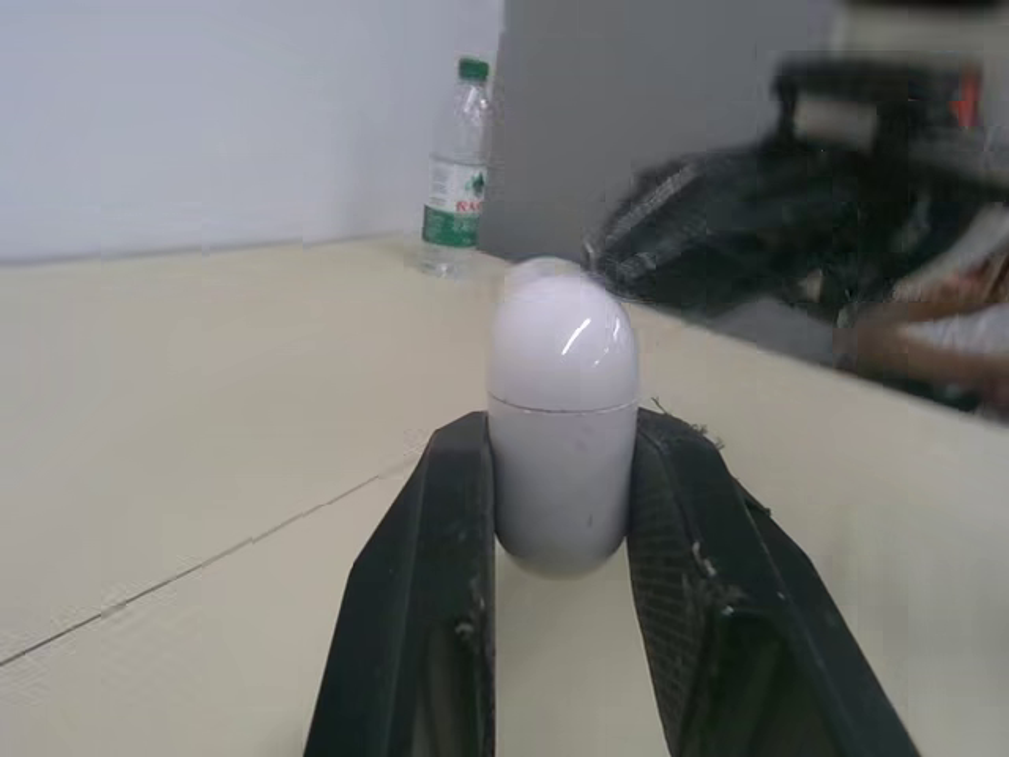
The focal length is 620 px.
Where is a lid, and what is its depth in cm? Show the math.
Pixel: (562, 339)
Edge pixels: (492, 343), (634, 343)
Size in the image = 634 - 492 = 142 px
Actual size ≈ 1.8 cm
Distance from the camera = focal length × actual size / size in the image = 620 × 1.8 / 142 = 7.9 cm
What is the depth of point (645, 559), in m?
0.075
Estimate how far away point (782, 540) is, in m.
0.065
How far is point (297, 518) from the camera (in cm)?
27.1
